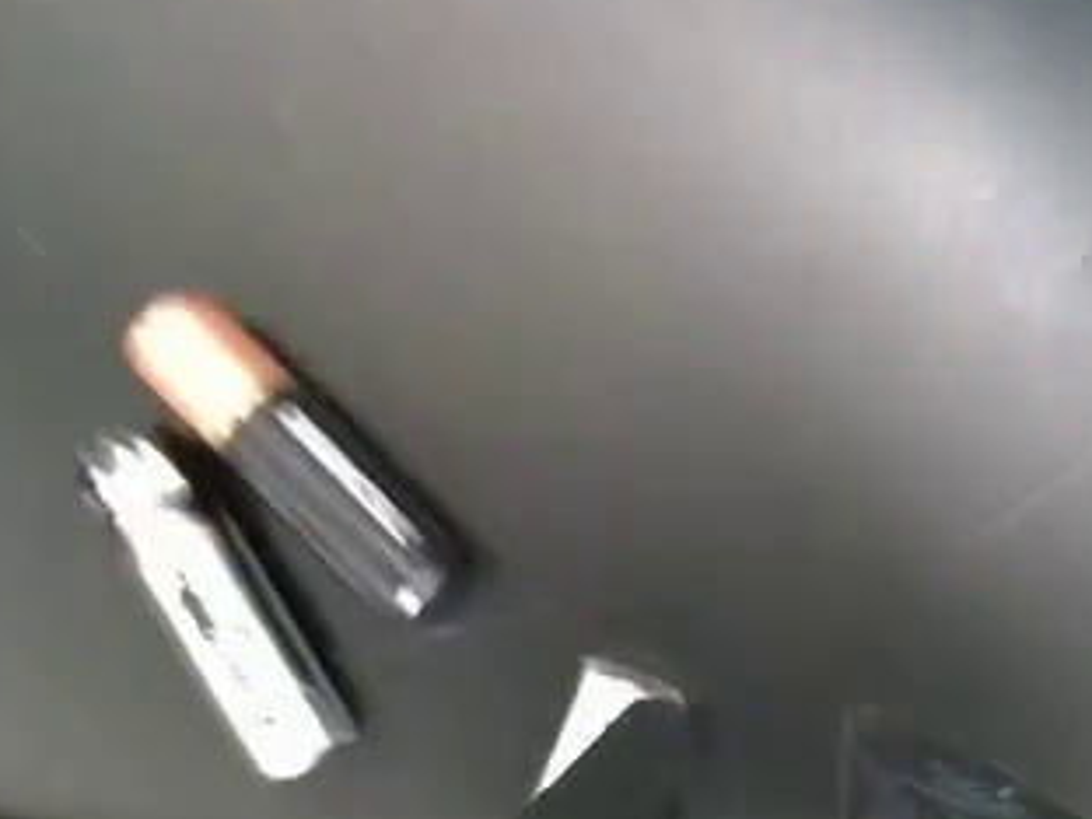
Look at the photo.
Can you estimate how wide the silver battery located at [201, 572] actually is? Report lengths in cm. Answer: about 1.5 cm
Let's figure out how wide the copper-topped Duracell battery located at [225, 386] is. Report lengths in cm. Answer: about 1.3 cm
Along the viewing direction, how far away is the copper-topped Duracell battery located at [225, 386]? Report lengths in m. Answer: about 0.148 m
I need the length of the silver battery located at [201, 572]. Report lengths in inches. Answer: about 2.1 in
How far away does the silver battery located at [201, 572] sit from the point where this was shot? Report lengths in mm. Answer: about 151 mm
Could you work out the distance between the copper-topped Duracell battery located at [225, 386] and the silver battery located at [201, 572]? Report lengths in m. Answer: about 0.025 m
